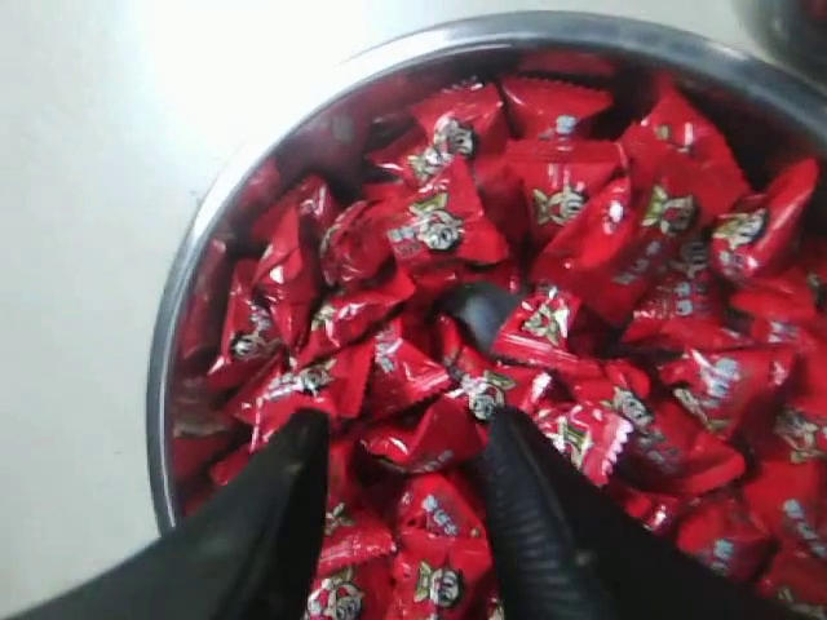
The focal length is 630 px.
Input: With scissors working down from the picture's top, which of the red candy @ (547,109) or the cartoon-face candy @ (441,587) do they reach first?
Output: the red candy
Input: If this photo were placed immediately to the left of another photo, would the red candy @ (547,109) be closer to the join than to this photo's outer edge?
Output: yes
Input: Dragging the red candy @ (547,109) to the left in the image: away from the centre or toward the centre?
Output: toward the centre
